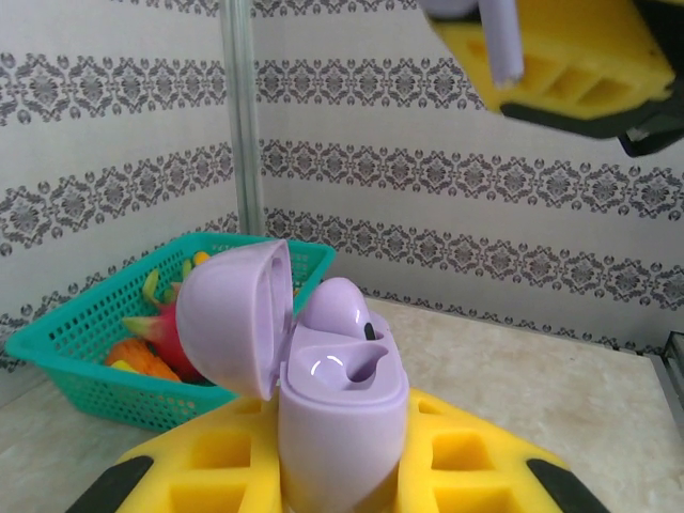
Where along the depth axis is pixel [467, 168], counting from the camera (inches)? Its depth is about 25.8 inches.
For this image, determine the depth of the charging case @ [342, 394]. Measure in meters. It's about 0.060 meters away.
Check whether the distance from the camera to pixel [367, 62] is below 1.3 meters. yes
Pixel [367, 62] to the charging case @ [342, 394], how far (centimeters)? It comes to 68.4 centimeters.
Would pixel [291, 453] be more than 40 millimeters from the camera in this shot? yes
